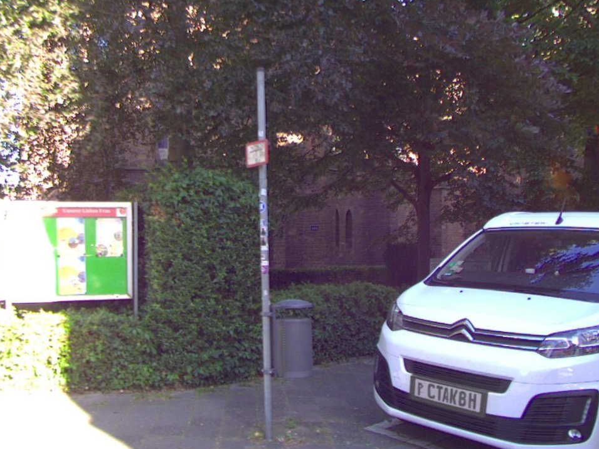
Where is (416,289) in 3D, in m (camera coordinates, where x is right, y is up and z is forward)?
(0.99, -0.55, 5.60)

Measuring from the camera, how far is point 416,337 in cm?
504

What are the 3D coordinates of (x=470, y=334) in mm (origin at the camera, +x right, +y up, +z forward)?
(1230, -782, 4777)

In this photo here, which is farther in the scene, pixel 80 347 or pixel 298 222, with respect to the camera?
pixel 298 222

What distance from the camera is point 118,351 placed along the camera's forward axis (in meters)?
6.26

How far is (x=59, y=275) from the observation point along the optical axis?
6.57 metres

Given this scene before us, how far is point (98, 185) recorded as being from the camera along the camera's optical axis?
14610 mm

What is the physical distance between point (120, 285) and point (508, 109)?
6081mm

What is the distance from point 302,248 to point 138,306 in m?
20.2

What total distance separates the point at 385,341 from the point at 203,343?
230 centimetres

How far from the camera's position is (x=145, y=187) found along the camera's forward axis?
7.15 metres

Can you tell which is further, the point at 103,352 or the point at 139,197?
the point at 139,197

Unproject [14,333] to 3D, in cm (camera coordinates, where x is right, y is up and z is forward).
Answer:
(-296, -109, 609)

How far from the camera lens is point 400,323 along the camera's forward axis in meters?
5.35

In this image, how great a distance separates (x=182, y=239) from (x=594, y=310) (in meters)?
3.75

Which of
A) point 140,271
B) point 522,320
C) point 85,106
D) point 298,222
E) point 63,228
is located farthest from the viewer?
point 298,222

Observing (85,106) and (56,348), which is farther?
(56,348)

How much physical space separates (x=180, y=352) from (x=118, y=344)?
2.19 feet

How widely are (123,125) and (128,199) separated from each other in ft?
31.0

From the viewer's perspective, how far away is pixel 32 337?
6.01 m

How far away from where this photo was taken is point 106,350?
6.25 metres

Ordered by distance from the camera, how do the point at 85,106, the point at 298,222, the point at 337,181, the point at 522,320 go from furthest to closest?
1. the point at 298,222
2. the point at 337,181
3. the point at 85,106
4. the point at 522,320

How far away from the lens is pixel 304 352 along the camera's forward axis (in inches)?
314
